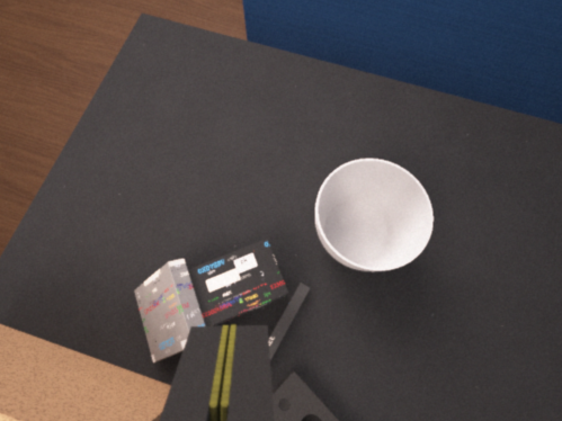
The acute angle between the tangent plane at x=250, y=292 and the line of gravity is 90°.
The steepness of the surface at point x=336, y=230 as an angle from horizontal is 0°.
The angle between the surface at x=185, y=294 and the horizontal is 41°.
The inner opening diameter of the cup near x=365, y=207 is 89 millimeters.
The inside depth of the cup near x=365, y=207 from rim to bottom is 70 millimeters.
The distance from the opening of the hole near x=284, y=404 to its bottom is 3 millimeters.
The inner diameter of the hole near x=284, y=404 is 9 millimeters.
